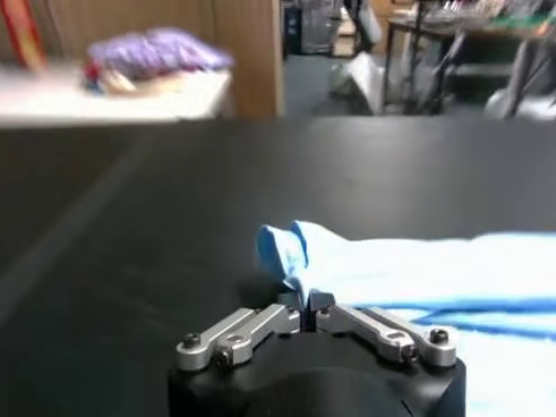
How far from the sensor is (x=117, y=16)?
3.911 feet

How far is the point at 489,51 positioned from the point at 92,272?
163.42 inches

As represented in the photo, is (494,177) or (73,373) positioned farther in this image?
(494,177)

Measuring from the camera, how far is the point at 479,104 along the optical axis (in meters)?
3.371

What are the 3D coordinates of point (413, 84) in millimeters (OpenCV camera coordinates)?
(797, -725, 2151)

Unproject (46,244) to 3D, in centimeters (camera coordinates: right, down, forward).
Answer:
(-18.8, 2.9, 30.6)

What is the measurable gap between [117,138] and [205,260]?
0.318 meters

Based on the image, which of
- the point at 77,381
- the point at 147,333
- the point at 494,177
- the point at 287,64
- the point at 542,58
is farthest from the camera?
the point at 287,64

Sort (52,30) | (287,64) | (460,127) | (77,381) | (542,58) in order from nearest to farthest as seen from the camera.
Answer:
(77,381) → (460,127) → (52,30) → (542,58) → (287,64)

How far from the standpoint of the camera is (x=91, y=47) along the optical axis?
1215mm

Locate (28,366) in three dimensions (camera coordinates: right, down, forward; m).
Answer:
(-0.137, 0.087, 0.206)

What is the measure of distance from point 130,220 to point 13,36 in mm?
1010

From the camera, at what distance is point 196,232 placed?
0.315m

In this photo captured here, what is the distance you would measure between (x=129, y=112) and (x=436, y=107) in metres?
1.967

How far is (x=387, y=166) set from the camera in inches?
16.64

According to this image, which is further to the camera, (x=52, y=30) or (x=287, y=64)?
(x=287, y=64)

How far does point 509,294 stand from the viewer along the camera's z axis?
0.229m

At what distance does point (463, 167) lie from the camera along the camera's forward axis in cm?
41.6

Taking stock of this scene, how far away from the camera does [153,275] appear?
0.269 meters

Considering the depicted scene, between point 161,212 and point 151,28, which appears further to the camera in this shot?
point 151,28

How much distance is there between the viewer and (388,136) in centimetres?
49.7

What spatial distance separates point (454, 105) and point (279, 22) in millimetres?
3002

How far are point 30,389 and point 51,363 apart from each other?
0.016 m
